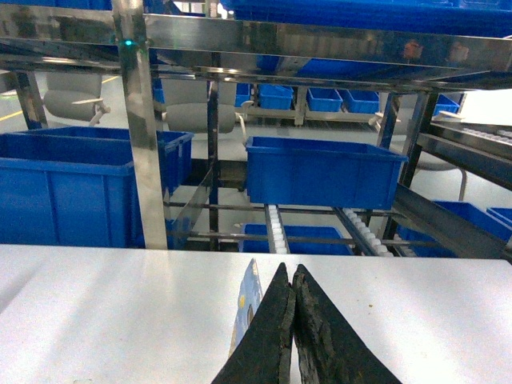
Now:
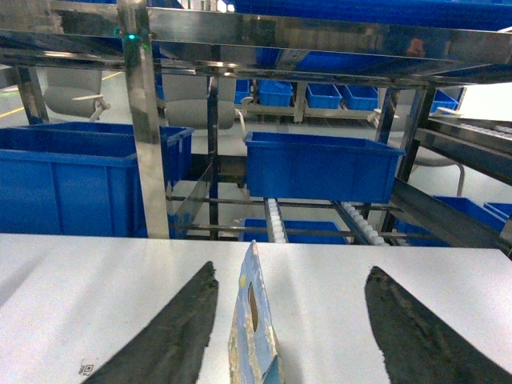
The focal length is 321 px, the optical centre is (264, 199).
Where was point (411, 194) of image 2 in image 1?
[414, 200]
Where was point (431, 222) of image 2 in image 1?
[435, 230]
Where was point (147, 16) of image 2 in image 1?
[144, 22]
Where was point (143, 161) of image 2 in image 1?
[140, 170]
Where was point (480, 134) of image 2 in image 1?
[482, 139]
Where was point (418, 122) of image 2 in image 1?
[420, 126]
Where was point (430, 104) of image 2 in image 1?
[432, 108]
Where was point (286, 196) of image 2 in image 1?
[287, 202]
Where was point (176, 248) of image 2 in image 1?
[174, 259]
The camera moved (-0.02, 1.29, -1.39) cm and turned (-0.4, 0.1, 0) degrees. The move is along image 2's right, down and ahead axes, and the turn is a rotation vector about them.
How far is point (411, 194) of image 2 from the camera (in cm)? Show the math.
Match in image 1: (414, 200)
Lens distortion: small
Corrected for the turn = (414, 200) rotated by (0.4, -0.1, 0) degrees = (413, 198)
Shift in y = 198 − 194 = 4 px, too small to triangulate
Depth by eye ≈ 99.1 cm
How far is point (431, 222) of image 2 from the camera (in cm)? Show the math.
Match in image 1: (435, 230)
Lens distortion: small
Corrected for the turn = (435, 230) rotated by (0.4, -0.1, 0) degrees = (434, 228)
Shift in y = 228 − 222 = 6 px, too small to triangulate
Depth by eye ≈ 86.8 cm
